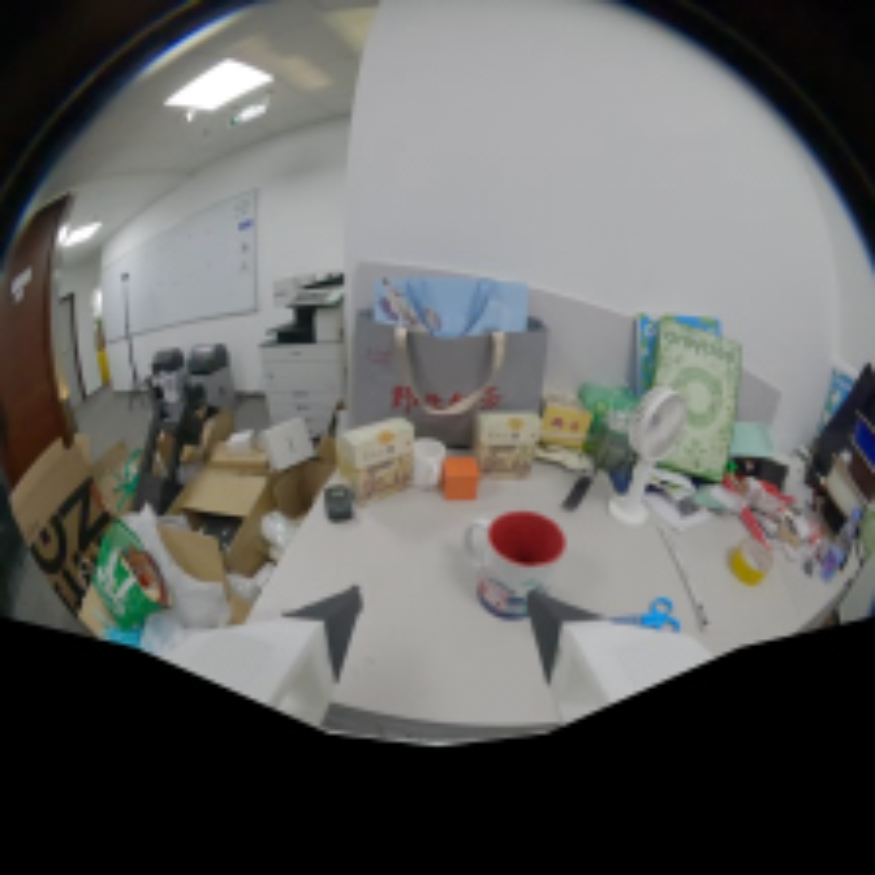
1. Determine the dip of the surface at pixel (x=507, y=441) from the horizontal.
Approx. 90 deg
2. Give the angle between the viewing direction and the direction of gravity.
Approx. 62 deg
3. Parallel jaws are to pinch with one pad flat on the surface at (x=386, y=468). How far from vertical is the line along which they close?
Approx. 88 deg
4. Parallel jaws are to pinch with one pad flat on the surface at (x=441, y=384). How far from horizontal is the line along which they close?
Approx. 7 deg
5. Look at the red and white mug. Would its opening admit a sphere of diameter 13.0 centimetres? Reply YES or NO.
NO
